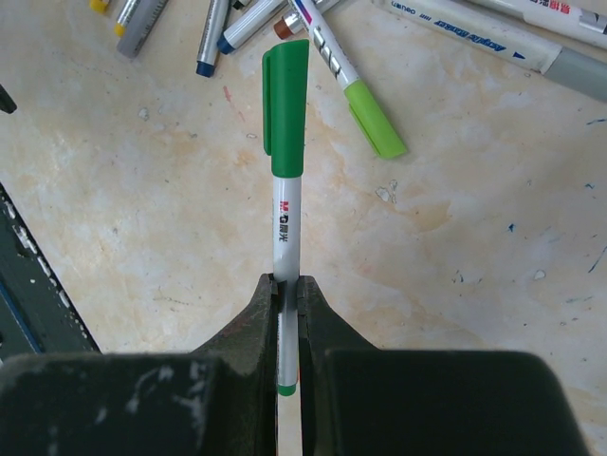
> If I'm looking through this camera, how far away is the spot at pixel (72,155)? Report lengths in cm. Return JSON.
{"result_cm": 28.3}
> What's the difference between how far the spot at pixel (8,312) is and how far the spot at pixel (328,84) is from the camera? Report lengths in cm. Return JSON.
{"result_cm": 13.6}
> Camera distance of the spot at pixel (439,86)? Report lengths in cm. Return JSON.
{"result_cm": 18.0}
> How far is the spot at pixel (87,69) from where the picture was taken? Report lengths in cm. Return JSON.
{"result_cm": 26.4}
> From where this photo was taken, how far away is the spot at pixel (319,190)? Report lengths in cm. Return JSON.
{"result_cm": 21.2}
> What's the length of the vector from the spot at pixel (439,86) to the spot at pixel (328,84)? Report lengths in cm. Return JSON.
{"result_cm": 5.7}
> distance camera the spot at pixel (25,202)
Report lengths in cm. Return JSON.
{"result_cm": 31.4}
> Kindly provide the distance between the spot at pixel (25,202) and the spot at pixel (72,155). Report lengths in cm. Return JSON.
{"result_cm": 7.5}
